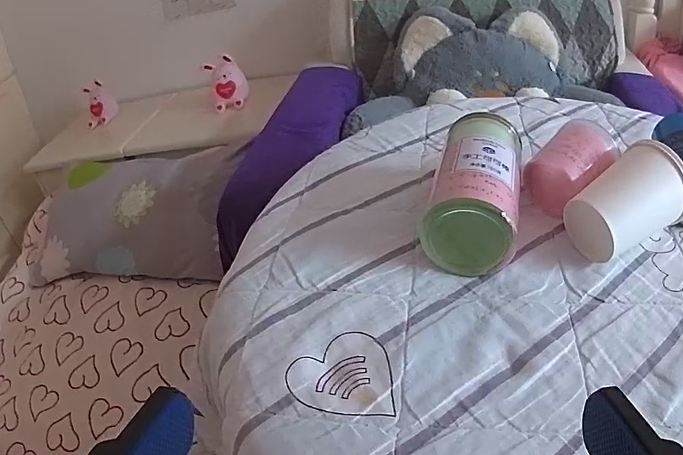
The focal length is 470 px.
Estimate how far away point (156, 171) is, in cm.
105.5
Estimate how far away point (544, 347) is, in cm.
27.6
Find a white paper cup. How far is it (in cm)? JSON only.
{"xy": [643, 192], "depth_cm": 30.4}
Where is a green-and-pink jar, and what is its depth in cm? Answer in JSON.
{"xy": [469, 226], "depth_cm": 30.3}
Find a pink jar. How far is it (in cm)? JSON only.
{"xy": [579, 151], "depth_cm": 34.9}
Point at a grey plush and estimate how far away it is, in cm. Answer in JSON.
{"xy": [473, 61], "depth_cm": 94.5}
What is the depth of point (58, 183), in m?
1.261
